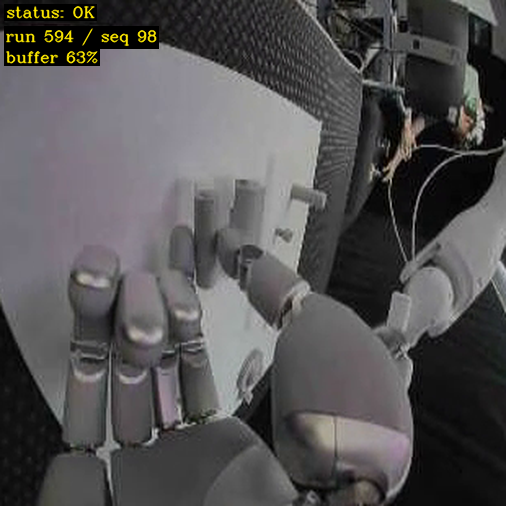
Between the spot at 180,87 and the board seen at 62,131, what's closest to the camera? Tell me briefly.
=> It looks like the board seen at 62,131 is nearer.
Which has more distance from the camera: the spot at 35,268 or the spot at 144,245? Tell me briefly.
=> The spot at 144,245 is further.
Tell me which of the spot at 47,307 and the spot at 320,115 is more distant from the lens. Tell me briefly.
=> The spot at 320,115, I'd say.
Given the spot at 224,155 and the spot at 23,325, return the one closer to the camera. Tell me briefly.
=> The spot at 23,325 is nearer.
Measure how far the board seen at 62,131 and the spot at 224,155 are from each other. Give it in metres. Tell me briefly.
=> Around 0.118 m.
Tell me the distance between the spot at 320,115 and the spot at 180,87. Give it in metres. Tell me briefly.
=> It comes to 0.287 m.
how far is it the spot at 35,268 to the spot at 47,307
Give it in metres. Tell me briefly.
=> They're about 0.019 m apart.
